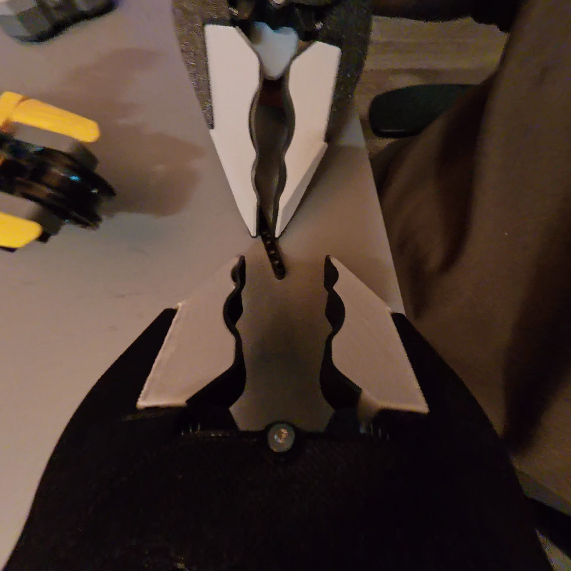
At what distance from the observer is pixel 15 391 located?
0.446 ft

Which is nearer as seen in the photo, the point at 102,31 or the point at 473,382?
the point at 473,382

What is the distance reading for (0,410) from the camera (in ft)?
0.435

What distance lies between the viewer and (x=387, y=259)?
172 mm

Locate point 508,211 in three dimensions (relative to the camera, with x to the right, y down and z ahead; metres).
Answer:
(0.136, -0.045, 0.146)

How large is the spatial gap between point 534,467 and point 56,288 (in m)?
0.317

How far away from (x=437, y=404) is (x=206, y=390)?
0.202 ft

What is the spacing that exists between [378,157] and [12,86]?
342 millimetres

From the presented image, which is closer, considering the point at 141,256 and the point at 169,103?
the point at 141,256

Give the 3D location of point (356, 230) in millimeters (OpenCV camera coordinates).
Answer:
(53, -41, 179)

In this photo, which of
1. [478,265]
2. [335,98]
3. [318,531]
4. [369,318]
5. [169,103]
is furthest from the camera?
[169,103]

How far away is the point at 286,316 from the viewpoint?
0.157 m

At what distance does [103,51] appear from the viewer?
0.221 meters

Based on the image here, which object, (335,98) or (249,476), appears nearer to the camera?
(249,476)

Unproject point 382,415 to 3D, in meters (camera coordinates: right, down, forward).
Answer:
(0.025, 0.033, 0.062)

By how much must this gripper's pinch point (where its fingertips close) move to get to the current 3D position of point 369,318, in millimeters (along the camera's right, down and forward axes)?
(32, 27, -62)

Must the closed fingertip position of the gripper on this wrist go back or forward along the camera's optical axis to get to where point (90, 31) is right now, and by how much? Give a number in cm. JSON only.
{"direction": "forward", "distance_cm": 7.5}

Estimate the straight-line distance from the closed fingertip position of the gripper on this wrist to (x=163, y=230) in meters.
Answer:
0.092

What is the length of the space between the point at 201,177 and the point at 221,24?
0.297 feet

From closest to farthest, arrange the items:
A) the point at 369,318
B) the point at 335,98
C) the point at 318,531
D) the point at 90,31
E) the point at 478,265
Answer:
the point at 318,531
the point at 369,318
the point at 335,98
the point at 478,265
the point at 90,31

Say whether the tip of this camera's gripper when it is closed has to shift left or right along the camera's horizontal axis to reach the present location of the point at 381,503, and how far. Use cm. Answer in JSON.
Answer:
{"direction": "right", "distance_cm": 1.7}

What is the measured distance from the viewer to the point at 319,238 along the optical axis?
175mm

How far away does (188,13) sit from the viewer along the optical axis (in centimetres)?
10.8

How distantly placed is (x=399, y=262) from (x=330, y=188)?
0.270 ft

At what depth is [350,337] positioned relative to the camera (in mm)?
82

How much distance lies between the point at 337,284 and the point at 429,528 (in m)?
0.080

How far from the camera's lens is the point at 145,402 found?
62mm
